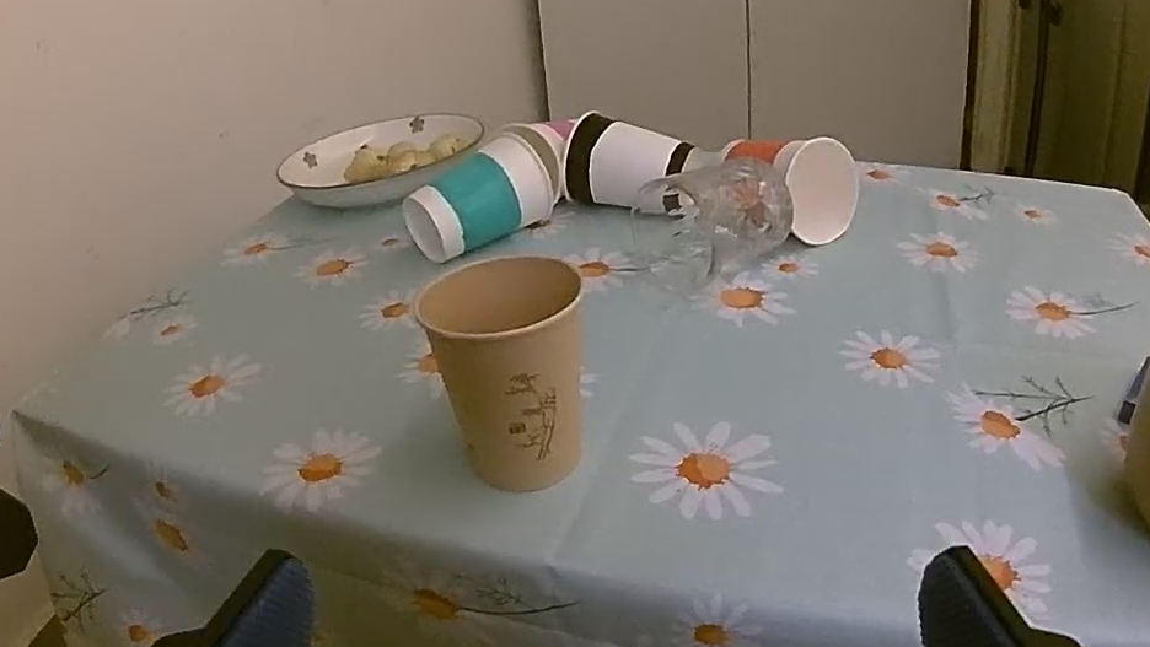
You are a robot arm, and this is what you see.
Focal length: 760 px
Is the tan cup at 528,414 wider than 30mm in width?
Answer:
yes
To drag the pale-blue daisy-print cloth at 684,636 across to the tan cup, does it go up or down in the image?
Answer:
up
